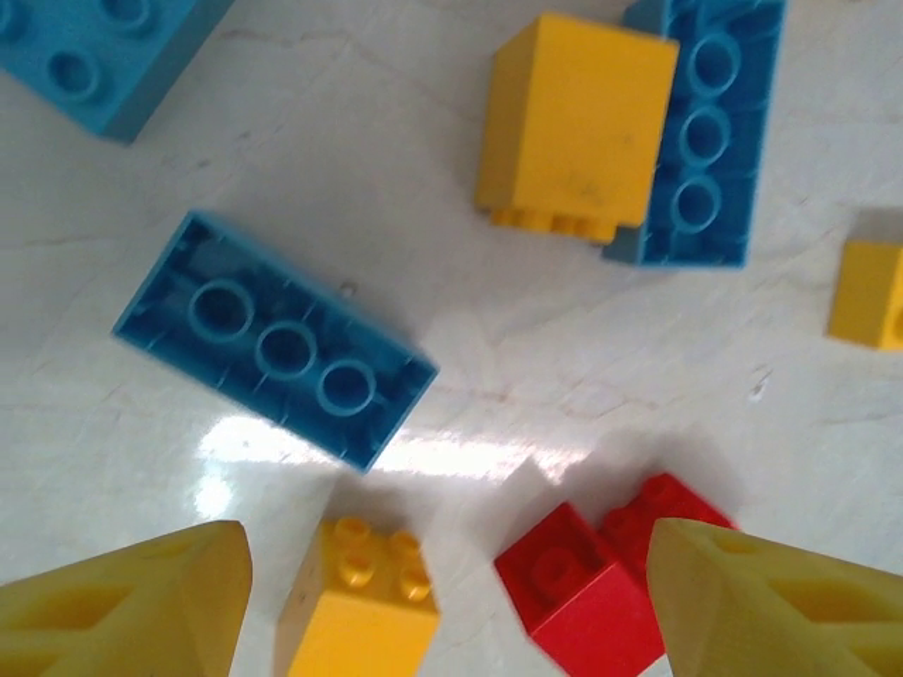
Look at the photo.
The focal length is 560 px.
If a horizontal line swept down the image from its top edge, which would it touch first, the blue lego at (x=220, y=310) or the yellow brick at (x=582, y=88)? the yellow brick
Sorting the yellow brick at (x=582, y=88) and the larger blue brick at (x=697, y=224) by pixel row counted from the top, smallest first, which ends up first in the list: the larger blue brick at (x=697, y=224) or the yellow brick at (x=582, y=88)? the yellow brick
Which side edge of the image does the blue lego at (x=220, y=310) fail to be nearer to than the yellow brick at (x=582, y=88), left or right? right
From the camera's view, does putting your hand on the left side of the blue lego at (x=220, y=310) and pushing move the blue lego at (x=220, y=310) toward the yellow brick at (x=582, y=88)? yes
